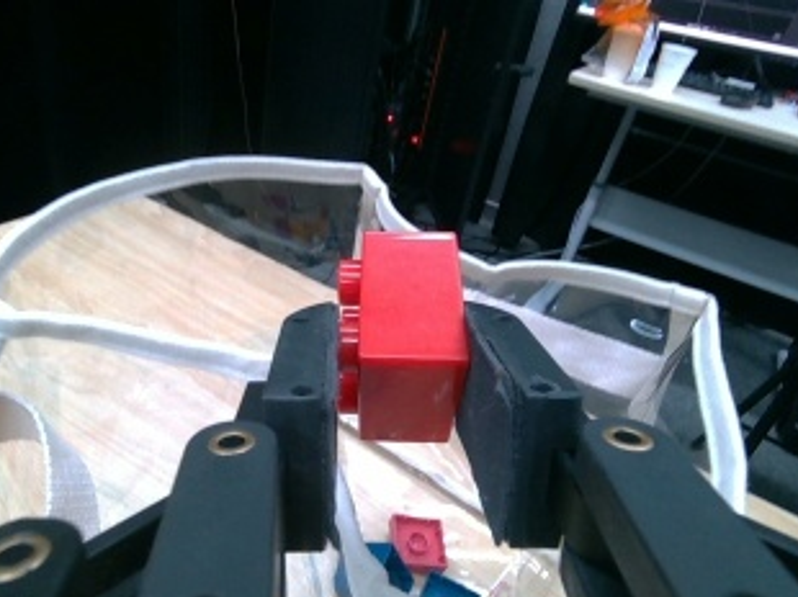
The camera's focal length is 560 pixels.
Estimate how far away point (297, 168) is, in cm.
27.2
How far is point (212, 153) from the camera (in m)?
1.608
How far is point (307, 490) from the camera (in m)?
0.075
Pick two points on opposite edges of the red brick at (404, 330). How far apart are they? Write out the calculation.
Physical size ≈ 4.7 cm
Edge pixels: (404, 232), (404, 441)
Apparent size = 441 - 232 = 209 px
